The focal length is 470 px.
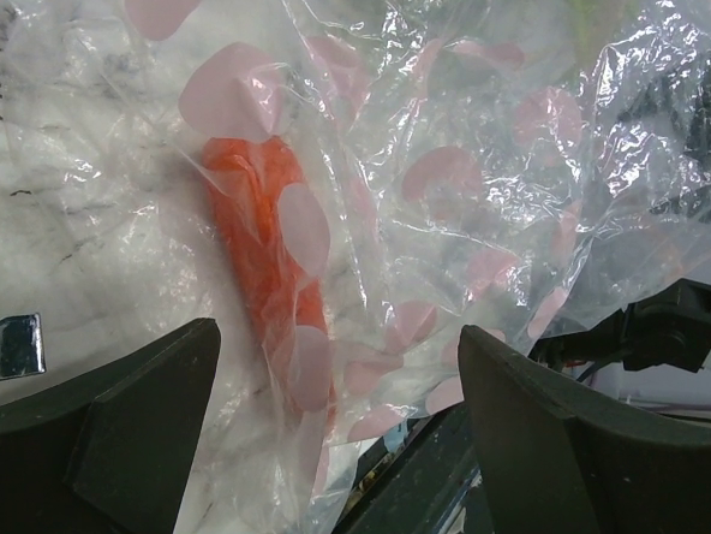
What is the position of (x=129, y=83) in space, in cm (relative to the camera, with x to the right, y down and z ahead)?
(-8.0, -6.5, 16.6)

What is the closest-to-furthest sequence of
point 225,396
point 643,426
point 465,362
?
1. point 643,426
2. point 465,362
3. point 225,396

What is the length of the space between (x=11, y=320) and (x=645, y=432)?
132 mm

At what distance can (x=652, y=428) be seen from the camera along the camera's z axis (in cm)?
6.9

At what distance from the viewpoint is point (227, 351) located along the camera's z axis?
0.192 metres

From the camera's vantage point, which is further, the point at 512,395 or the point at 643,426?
the point at 512,395

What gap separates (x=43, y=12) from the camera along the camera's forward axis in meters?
0.146

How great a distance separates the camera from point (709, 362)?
42.4 cm

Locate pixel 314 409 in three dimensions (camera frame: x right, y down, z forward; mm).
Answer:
(-14, 48, 159)

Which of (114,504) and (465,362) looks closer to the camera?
(114,504)

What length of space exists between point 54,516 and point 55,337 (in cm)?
9.0

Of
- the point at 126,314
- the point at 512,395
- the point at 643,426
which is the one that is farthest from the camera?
the point at 126,314

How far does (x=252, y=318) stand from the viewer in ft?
0.652

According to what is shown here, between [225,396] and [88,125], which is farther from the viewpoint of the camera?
[225,396]

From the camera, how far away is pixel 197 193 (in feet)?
0.606

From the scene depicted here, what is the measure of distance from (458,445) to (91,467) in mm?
310

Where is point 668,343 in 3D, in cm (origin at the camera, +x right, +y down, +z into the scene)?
(29.0, 7.1, 43.2)

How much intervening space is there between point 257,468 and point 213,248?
0.316 ft

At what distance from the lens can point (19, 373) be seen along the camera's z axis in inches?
4.30

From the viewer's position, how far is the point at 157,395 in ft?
0.342

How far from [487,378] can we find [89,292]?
126mm

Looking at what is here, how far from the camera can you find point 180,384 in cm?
11.7
